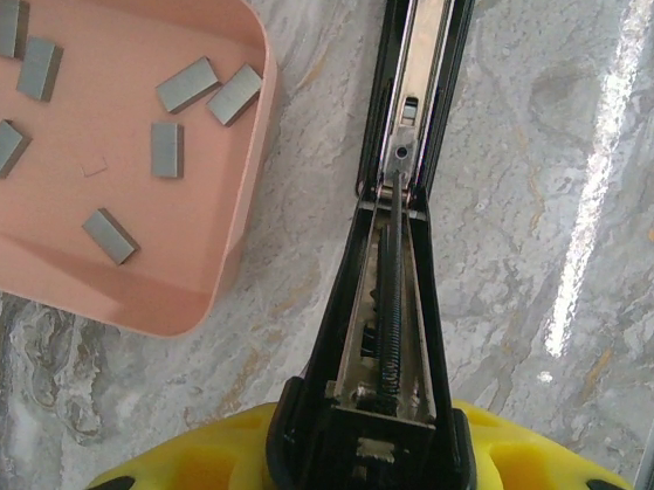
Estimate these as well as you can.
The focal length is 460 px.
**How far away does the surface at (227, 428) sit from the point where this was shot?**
The estimated depth of the surface at (227, 428) from the camera is 78 millimeters.

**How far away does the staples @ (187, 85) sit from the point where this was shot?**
The estimated depth of the staples @ (187, 85) from the camera is 205 millimeters.

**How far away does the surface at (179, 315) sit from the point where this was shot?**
The estimated depth of the surface at (179, 315) from the camera is 201 millimeters.

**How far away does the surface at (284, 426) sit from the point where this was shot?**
The estimated depth of the surface at (284, 426) from the camera is 68 millimeters.

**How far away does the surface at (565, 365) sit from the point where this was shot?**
The estimated depth of the surface at (565, 365) from the camera is 202 millimeters.

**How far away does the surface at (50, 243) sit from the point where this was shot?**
The estimated depth of the surface at (50, 243) from the camera is 231 millimeters.

